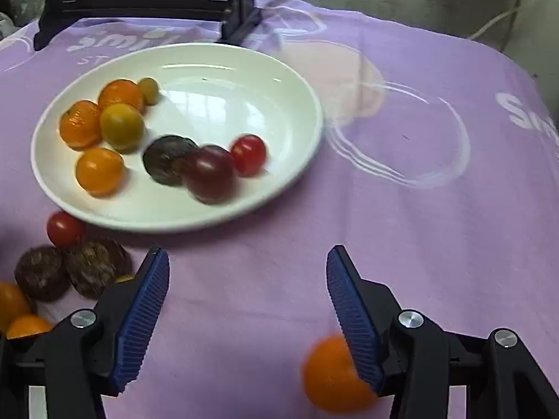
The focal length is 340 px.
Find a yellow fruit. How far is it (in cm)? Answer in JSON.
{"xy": [122, 125], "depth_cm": 26.8}
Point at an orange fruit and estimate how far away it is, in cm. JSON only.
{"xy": [331, 383], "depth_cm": 13.7}
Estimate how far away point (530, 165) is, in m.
0.263
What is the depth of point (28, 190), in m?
0.259
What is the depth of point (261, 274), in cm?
21.4
